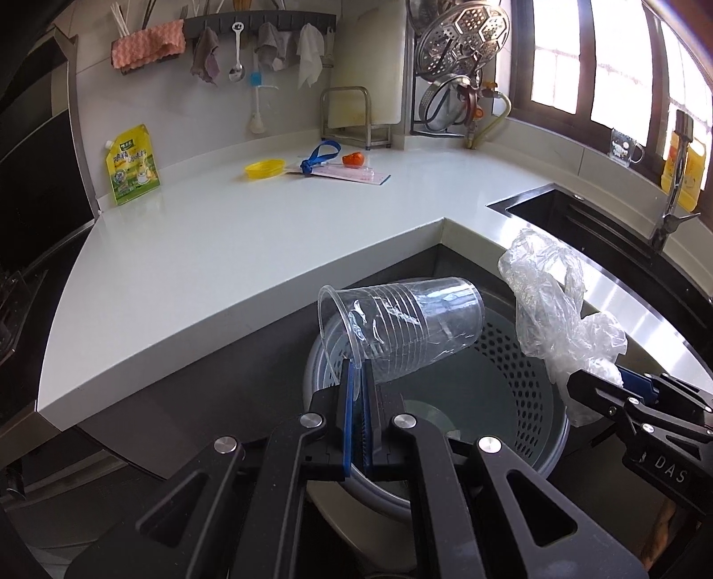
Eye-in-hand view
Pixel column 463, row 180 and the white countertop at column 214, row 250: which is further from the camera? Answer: Pixel column 463, row 180, I'd say.
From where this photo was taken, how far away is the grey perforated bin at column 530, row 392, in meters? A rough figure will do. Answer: The grey perforated bin at column 530, row 392 sits about 0.26 m away.
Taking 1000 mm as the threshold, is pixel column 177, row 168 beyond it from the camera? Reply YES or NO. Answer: NO.
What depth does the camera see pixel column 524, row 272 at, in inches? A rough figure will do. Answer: The depth is 6 in.
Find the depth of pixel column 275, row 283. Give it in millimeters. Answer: It's about 212 mm away.
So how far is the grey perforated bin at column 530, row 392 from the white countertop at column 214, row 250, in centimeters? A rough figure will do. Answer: Around 39 cm.
